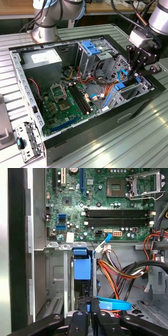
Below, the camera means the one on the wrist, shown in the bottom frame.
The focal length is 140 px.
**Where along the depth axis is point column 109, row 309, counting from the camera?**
16.5 centimetres.

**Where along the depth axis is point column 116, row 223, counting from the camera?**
31.5 centimetres.

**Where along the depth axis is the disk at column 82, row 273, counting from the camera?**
17.8 centimetres.

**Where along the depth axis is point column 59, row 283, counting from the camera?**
33.4 centimetres.

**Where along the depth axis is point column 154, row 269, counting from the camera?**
28.2 centimetres.

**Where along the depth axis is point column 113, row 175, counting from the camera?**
31.8 centimetres.

